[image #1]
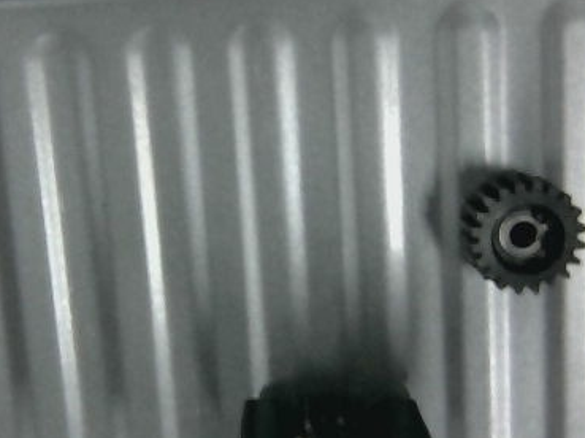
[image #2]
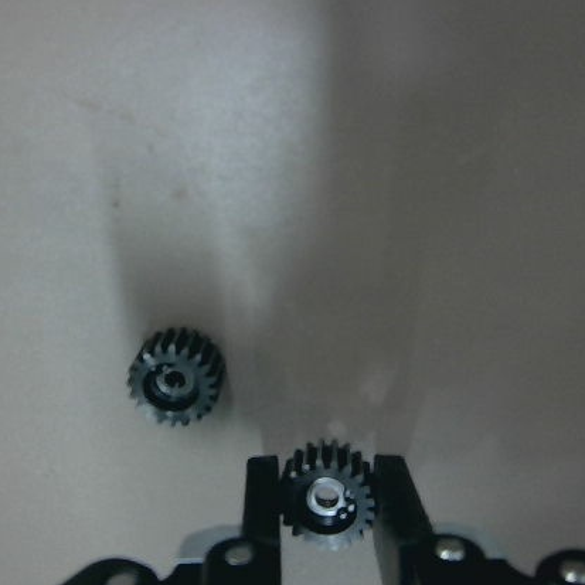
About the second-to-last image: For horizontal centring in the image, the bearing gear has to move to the left.
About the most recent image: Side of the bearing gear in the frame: left.
